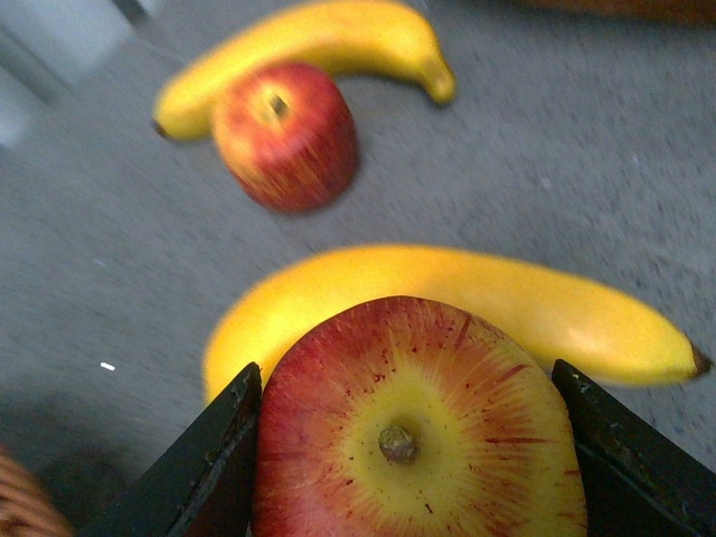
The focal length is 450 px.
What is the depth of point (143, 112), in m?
0.347
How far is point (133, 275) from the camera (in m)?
0.266
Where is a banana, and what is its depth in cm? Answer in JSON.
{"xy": [341, 36], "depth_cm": 26.0}
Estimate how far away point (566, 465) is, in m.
0.075
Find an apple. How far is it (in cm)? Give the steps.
Location: (408, 420)
Opposite edges: (260, 416), (567, 416)
Apparent span = 567 - 260 = 307 px
Actual span: about 5.5 cm
Depth = focal length * actual span / apparent span = 450 * 5.5 / 307 = 8.1 cm
